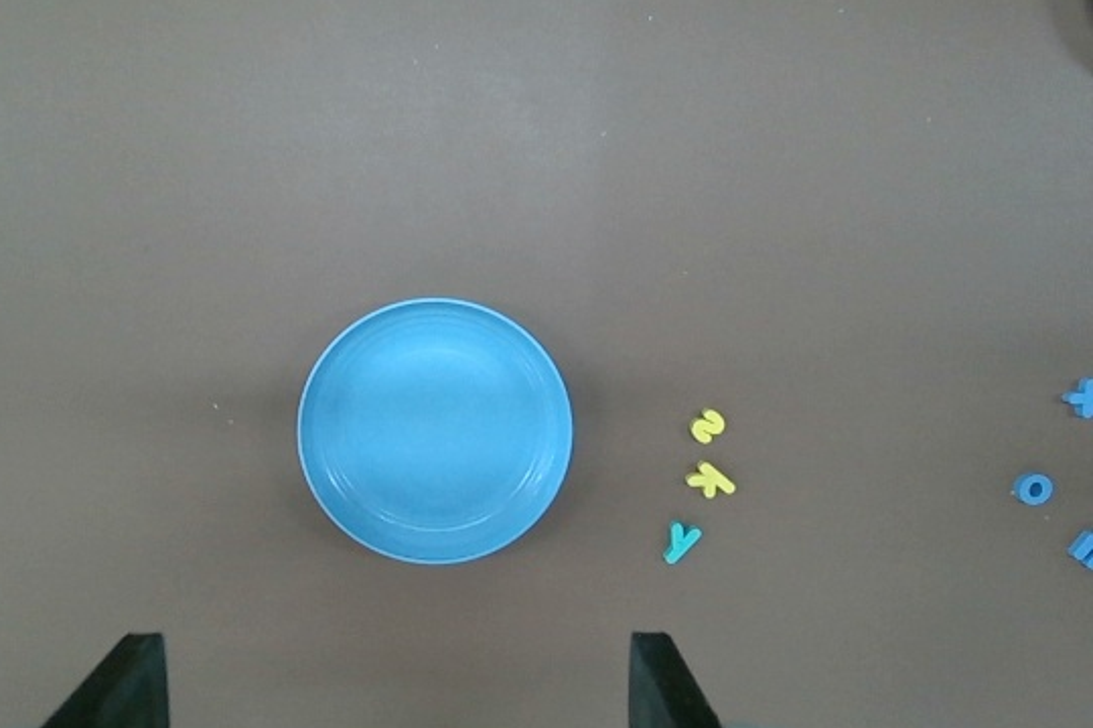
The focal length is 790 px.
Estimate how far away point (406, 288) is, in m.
0.57
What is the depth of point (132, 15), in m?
0.54
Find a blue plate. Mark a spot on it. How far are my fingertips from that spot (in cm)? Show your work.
Where the fingertips would meet: pixel (401, 650), depth ≈ 16.4 cm
Blue plate: pixel (436, 430), depth ≈ 58.5 cm
Forward = object depth − fingertip depth = 58.5 − 16.4 = 42.1 cm
Right of the fingertips ≈ 0.0 cm
Down from the fingertips ≈ -0.5 cm
Total distance = √(forward² + right² + down²) = √(42.1² + 0.0² + (-0.5)²) = 42.1 cm
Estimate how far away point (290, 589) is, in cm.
60.9
